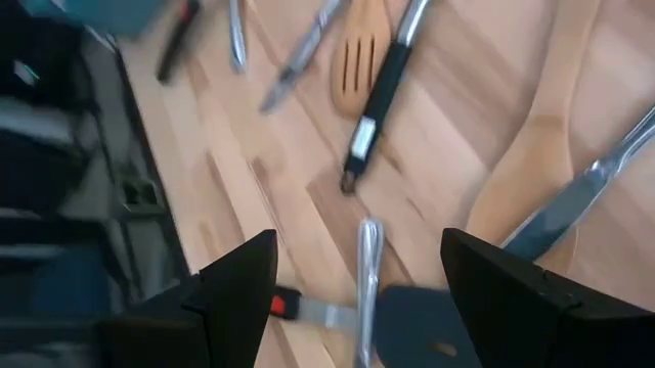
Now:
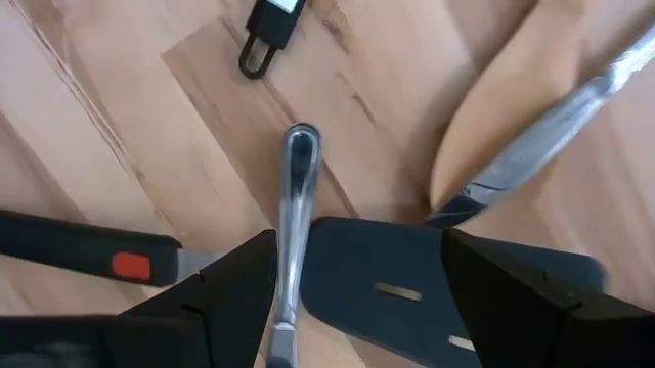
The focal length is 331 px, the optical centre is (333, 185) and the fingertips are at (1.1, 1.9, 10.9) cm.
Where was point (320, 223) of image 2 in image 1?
[387, 290]
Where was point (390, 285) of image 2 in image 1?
[435, 342]
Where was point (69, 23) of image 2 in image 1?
[269, 175]
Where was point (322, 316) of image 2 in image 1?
[389, 366]
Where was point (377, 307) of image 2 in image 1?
[427, 362]
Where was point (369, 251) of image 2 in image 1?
[418, 312]
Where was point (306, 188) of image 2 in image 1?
[372, 262]
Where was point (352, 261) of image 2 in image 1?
[407, 319]
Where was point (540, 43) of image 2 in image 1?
[532, 148]
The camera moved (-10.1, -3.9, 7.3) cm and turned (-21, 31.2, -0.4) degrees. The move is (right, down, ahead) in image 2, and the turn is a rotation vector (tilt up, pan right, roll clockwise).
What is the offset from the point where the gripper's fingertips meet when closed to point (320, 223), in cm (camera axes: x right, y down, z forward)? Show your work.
Match in image 1: (387, 290)
Lens distortion: small
Corrected for the turn = (387, 290) rotated by (21, -31.2, 0.4) degrees = (199, 165)
Shift in x = 199 − 320 = -121 px
Pixels from centre = 199 − 333 = -134 px
Depth = (focal length × move right − pixels from centre × move ahead) / shift = (331 × (-10.1) − (-134) × 7.3) / (-121) = (-3343.1 − (-978.2)) / (-121) = -2364.9 / (-121) = 19.5 cm
Right of the camera = (x − centre x) × depth / focal length = (320 − 333) × 19.5 / 331 = -0.8 cm
Down from the camera = (y − centre y) × depth / focal length = (223 − 185) × 19.5 / 331 = 2.2 cm
From the fingertips = (right, down, depth) − fingertips = (-0.8, 2.2, 19.5) − (1.1, 1.9, 10.9) = (-1.9, 0.3, 8.6) cm
Would closing now pinch that exact spot? no
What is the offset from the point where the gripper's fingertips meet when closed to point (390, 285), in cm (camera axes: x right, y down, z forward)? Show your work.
Match in image 1: (435, 342)
Lens distortion: small
Corrected for the turn = (435, 342) rotated by (21, -31.2, 0.4) degrees = (247, 207)
Shift in x = 247 − 390 = -143 px
Pixels from centre = 247 − 333 = -86 px
Depth = (focal length × move right − pixels from centre × move ahead) / shift = (331 × (-10.1) − (-86) × 7.3) / (-143) = (-3343.1 − (-627.8)) / (-143) = -2715.3 / (-143) = 19.0 cm
Right of the camera = (x − centre x) × depth / focal length = (390 − 333) × 19.0 / 331 = 3.3 cm
Down from the camera = (y − centre y) × depth / focal length = (285 − 185) × 19.0 / 331 = 5.7 cm
From the fingertips = (right, down, depth) − fingertips = (3.3, 5.7, 19.0) − (1.1, 1.9, 10.9) = (2.2, 3.8, 8.1) cm
Would closing now pinch that exact spot? no
